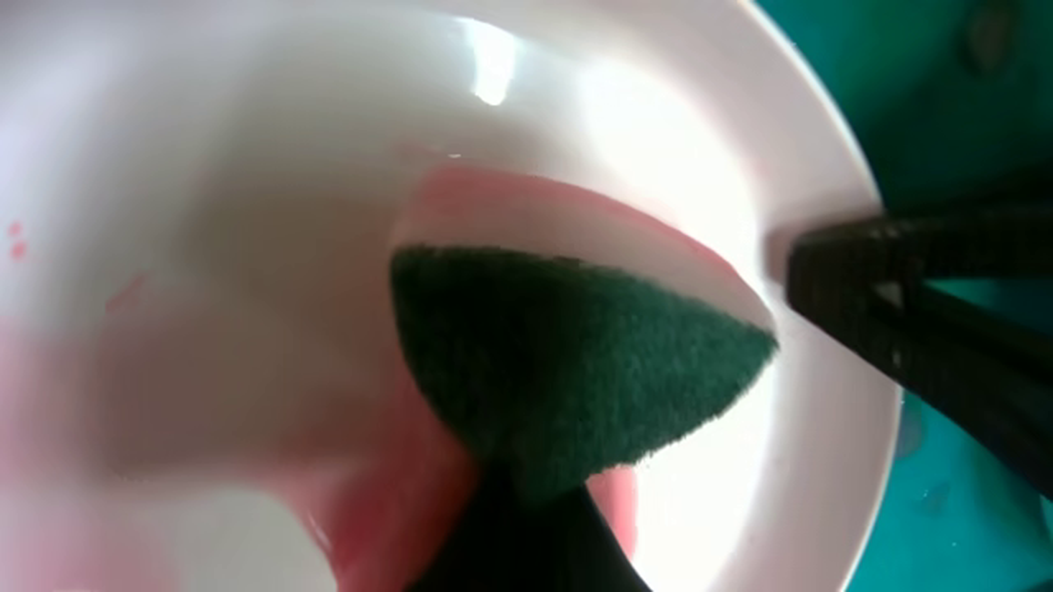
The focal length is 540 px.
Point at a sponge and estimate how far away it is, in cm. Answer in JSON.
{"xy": [586, 336], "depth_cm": 7.1}
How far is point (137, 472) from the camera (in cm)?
9.4
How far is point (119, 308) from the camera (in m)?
0.089
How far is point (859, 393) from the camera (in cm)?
11.1
